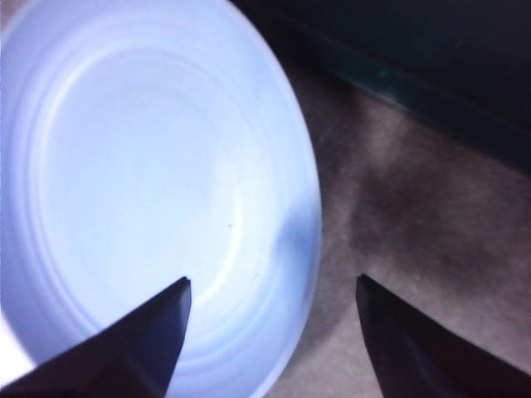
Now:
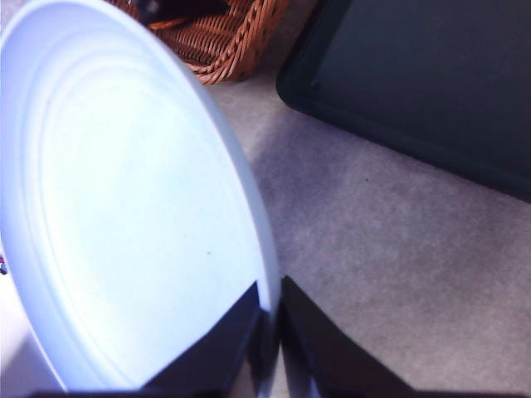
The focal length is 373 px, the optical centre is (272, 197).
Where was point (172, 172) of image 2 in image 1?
out of view
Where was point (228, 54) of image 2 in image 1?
out of view
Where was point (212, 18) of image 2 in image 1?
out of view
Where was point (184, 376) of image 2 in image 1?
on the gripper
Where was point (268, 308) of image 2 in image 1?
moved
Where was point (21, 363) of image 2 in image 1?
out of view
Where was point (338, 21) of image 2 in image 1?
out of view
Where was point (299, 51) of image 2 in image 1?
out of view
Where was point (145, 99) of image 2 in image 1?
out of view
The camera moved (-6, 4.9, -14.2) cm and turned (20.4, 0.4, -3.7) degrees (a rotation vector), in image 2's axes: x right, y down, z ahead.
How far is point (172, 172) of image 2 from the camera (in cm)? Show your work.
Match in image 1: out of view, so can't triangulate
Estimated depth ≈ 13.8 cm
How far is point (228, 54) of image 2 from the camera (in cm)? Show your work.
Match in image 1: out of view, so can't triangulate
Estimated depth ≈ 29.0 cm
